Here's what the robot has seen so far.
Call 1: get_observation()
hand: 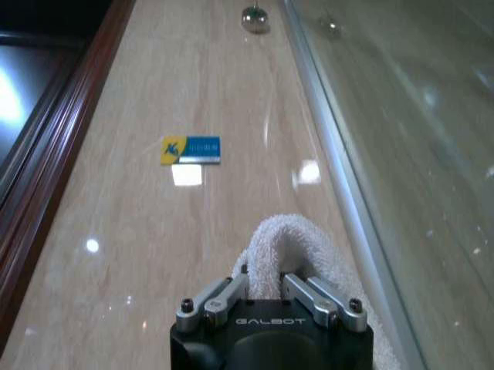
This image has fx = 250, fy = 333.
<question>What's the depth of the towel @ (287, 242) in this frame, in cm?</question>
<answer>22.1 cm</answer>
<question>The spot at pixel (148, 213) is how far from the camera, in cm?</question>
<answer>44.0 cm</answer>
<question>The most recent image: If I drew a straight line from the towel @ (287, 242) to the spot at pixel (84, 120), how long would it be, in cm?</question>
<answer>51.2 cm</answer>
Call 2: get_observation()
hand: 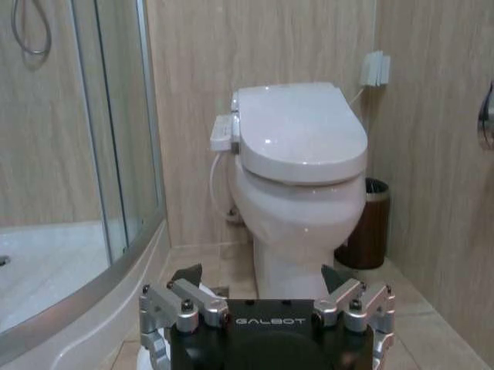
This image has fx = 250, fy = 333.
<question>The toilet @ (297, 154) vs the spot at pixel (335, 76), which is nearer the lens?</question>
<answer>The toilet @ (297, 154)</answer>
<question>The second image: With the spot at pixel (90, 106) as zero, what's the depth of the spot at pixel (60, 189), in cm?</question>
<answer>46.7 cm</answer>
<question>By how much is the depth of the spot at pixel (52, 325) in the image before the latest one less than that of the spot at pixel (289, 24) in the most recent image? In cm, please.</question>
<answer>84.6 cm</answer>
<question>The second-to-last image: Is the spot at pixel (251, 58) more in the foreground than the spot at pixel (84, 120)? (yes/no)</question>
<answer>No</answer>
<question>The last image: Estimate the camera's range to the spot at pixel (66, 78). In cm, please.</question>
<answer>116.1 cm</answer>
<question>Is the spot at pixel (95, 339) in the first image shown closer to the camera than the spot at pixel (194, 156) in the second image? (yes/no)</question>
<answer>Yes</answer>
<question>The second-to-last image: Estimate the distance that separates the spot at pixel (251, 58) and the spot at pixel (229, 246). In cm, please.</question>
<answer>50.8 cm</answer>
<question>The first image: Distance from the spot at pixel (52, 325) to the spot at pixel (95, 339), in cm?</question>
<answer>6.0 cm</answer>
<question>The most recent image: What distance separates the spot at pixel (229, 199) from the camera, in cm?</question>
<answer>132.2 cm</answer>
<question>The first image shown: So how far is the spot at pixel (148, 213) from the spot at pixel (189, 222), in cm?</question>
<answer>7.3 cm</answer>
